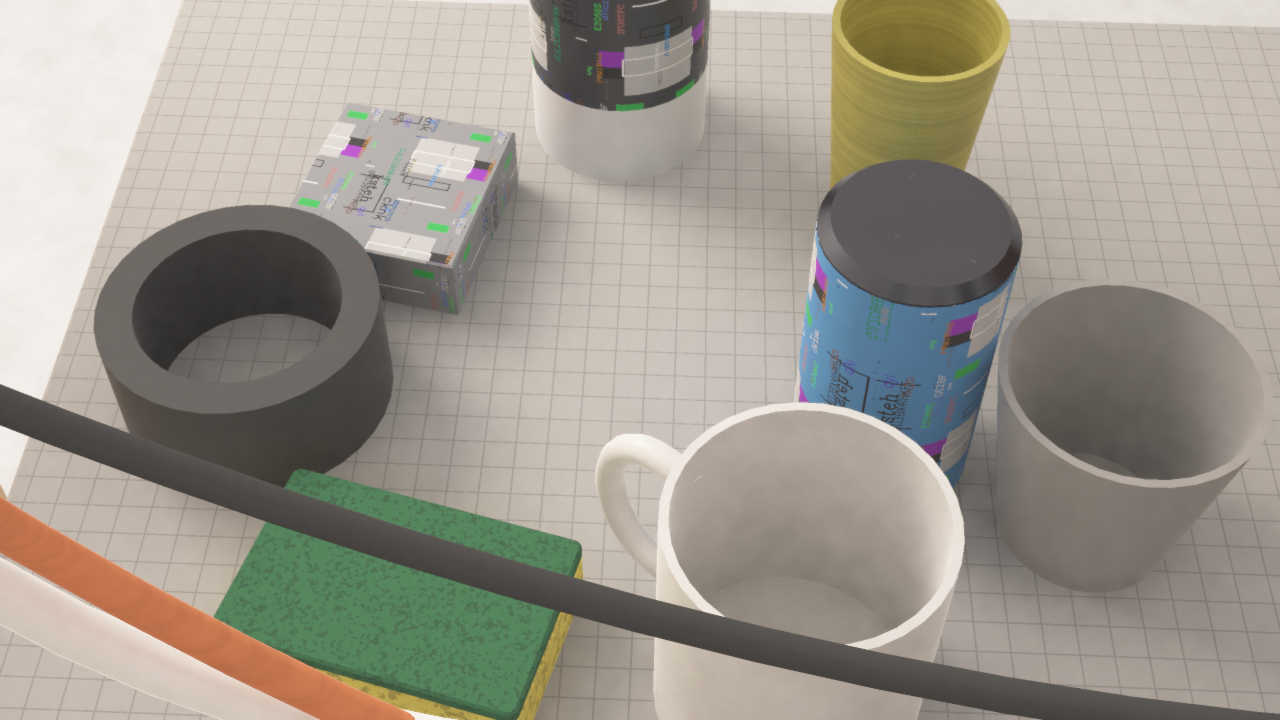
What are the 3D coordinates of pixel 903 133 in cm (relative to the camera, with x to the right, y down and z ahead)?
(9.8, -8.4, 60.9)

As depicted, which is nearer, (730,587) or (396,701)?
(396,701)

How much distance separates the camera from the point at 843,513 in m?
0.541

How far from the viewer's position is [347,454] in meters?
0.613

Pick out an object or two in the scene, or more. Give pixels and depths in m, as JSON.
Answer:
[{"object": "cup", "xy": [905, 103], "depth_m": 0.597}, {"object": "can", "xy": [909, 301], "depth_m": 0.507}]

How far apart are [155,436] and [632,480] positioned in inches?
6.82

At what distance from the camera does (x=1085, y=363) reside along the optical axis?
586 mm

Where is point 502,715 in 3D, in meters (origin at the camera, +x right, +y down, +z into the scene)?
(-0.043, 0.112, 0.515)

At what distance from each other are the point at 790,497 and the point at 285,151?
308mm

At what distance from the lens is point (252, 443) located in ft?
1.906

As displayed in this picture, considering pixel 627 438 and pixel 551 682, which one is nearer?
pixel 627 438

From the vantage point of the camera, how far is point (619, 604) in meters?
0.246

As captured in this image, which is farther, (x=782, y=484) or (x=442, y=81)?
(x=442, y=81)

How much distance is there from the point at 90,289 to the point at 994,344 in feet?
1.196

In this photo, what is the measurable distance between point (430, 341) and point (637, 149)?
0.412ft

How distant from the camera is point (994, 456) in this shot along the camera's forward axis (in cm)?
61.7

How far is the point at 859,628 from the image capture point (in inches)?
22.20

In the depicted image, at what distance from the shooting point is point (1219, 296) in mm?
671
